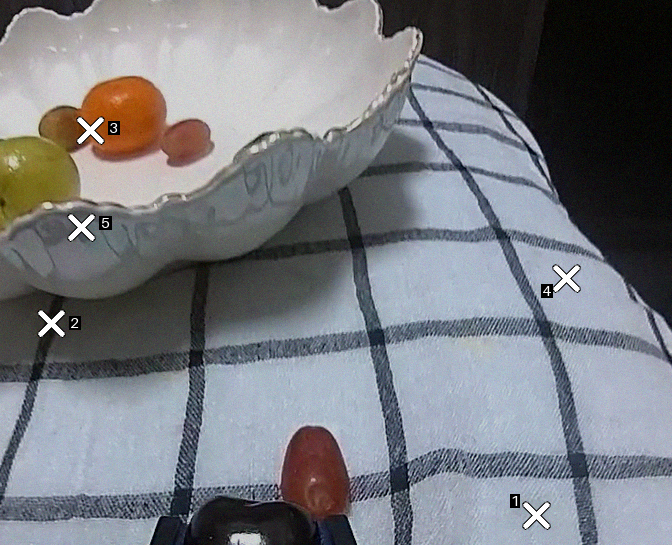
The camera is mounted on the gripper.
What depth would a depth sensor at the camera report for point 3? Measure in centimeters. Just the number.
26.1

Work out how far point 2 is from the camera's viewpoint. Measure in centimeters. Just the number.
19.4

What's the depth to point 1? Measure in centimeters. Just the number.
14.2

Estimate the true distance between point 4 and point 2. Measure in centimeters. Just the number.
20.3

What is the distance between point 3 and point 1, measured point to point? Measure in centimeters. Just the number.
25.9

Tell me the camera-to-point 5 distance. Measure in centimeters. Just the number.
13.7

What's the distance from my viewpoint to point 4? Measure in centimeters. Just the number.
21.5

